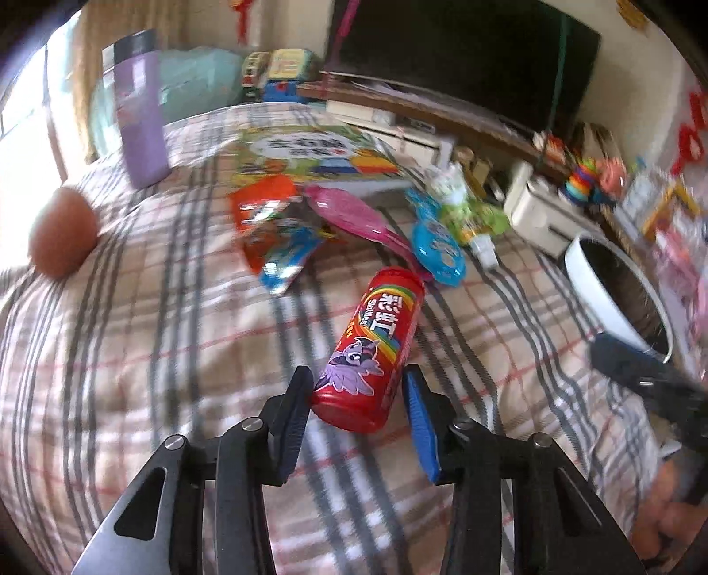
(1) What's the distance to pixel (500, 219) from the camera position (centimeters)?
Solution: Approximately 21.9 cm
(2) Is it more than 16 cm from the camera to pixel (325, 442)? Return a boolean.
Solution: False
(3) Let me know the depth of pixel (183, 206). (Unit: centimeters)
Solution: Approximately 21.1 cm
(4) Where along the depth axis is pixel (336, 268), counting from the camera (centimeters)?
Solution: Approximately 18.6 cm
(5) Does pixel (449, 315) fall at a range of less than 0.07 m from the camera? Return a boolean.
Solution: False
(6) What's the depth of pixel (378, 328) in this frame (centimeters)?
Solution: Approximately 13.5 cm
